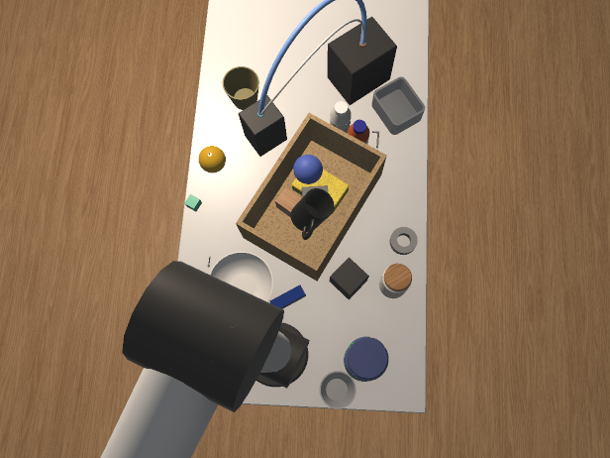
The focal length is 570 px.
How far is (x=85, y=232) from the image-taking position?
2.273 meters

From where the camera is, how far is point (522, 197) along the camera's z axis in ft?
7.409

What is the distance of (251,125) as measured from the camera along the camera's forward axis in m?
1.278

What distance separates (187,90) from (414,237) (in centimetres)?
147.3

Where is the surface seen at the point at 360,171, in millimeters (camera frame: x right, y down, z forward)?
(134, -139, 1368)

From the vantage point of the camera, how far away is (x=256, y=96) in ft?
4.558

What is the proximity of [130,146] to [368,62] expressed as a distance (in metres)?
1.379

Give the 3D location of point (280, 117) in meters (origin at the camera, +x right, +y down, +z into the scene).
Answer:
(-0.053, -0.247, 1.281)

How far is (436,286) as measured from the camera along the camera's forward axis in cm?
217.1

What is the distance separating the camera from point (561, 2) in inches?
98.31

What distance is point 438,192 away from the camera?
2.274 m

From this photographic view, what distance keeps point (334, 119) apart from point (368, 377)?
1.905 ft

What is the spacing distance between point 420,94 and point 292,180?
0.390 m

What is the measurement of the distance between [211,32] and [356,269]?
28.64 inches

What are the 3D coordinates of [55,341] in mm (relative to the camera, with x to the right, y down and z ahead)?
(-923, 418, 2160)

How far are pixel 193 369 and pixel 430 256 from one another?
1.800 metres

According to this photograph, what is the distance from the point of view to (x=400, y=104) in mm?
1412

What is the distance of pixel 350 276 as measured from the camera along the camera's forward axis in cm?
124.0
